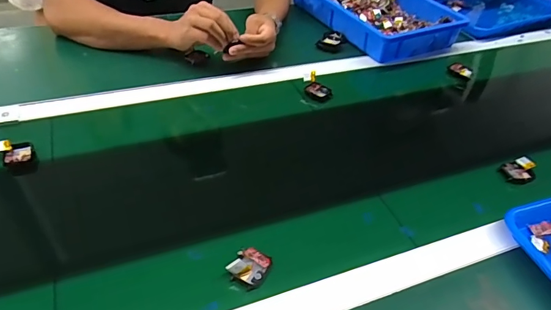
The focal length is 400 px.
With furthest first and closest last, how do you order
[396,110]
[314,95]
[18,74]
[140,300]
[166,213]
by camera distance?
[396,110]
[166,213]
[18,74]
[314,95]
[140,300]

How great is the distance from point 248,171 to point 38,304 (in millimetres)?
775

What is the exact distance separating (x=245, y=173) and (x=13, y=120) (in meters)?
0.640

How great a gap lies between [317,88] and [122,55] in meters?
0.403

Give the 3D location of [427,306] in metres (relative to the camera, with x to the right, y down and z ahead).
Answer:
(0.163, 0.163, 0.426)

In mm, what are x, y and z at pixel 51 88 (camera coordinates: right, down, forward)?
(-464, -135, 843)

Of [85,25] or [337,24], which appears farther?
[337,24]

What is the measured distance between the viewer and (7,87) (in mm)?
800

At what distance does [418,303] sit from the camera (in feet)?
1.401

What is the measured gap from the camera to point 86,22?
2.468 feet

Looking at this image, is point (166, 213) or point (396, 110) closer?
point (166, 213)

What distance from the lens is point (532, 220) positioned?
1.733ft

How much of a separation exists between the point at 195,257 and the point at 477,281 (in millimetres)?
330

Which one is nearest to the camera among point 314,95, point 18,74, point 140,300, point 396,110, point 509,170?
point 140,300

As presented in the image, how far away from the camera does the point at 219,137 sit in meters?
1.168

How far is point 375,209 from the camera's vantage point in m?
0.535

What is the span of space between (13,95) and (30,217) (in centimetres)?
25.5

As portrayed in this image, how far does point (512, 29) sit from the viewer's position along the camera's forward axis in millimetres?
990

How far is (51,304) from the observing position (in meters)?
0.411

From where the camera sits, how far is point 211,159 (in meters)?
1.179

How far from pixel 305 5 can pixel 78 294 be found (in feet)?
2.643

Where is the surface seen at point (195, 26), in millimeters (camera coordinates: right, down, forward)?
(-137, -217, 699)
